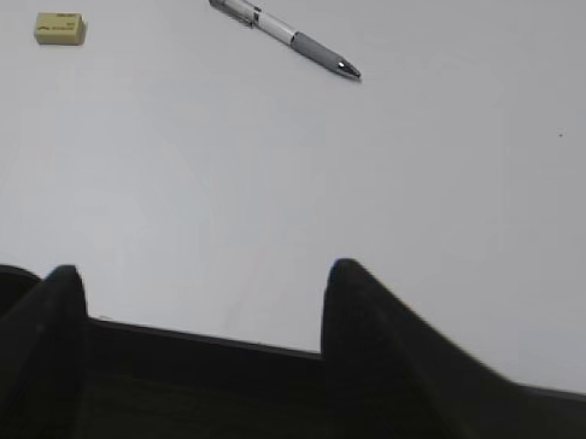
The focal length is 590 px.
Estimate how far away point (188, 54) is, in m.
0.425
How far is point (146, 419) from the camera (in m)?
0.995
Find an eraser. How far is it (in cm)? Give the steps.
Pixel: (56, 29)
Opposite edges: (35, 29), (85, 29)
Apparent size = 85 - 35 = 50 px
True size: about 3.5 cm
Depth = focal length * true size / apparent size = 590 * 3.5 / 50 = 41.3 cm
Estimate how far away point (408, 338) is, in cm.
8.8
